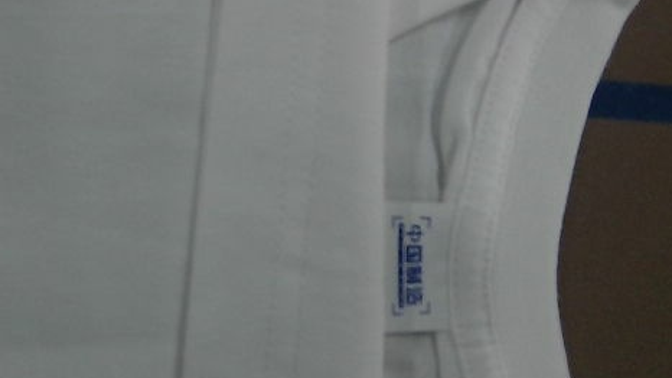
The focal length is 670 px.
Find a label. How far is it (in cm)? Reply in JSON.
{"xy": [417, 227], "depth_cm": 15.6}
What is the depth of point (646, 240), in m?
0.168
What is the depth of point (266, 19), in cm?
15.3
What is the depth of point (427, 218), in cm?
15.7
